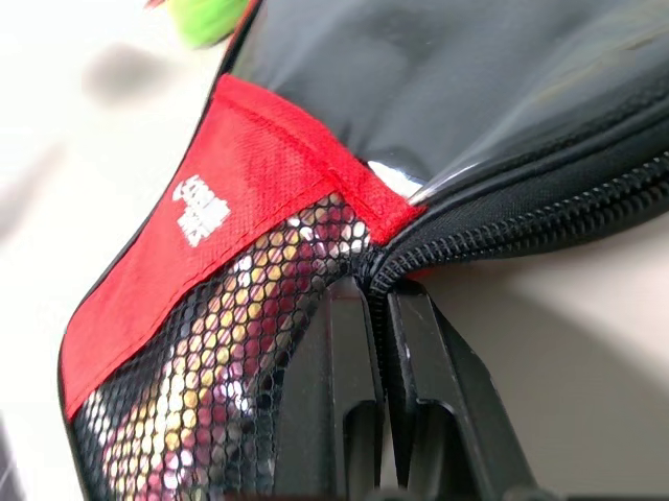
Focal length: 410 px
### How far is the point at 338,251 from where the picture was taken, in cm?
9.4 centimeters

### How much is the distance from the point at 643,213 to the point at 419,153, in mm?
45 millimeters

